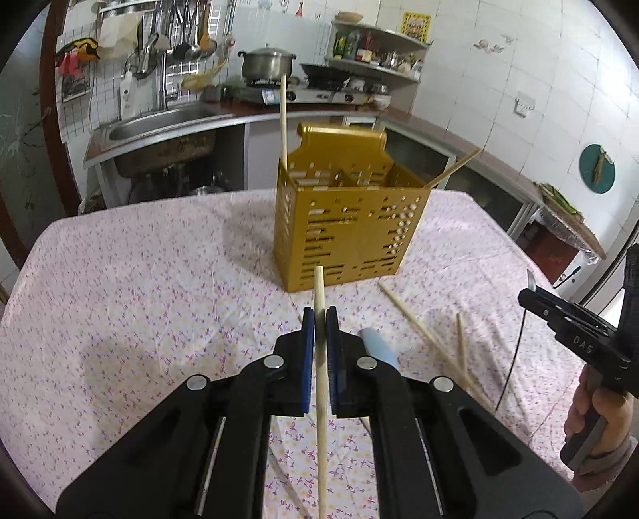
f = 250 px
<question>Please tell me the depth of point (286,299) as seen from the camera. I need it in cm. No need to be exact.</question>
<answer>26</answer>
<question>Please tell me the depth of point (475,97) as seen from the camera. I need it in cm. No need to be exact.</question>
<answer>122</answer>
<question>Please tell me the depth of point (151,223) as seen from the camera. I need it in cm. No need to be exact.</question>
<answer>31</answer>
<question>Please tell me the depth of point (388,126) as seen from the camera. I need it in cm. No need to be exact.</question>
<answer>131</answer>
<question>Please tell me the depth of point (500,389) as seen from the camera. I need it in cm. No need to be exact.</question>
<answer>20</answer>
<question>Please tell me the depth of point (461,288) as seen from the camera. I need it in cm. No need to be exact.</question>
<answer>32</answer>
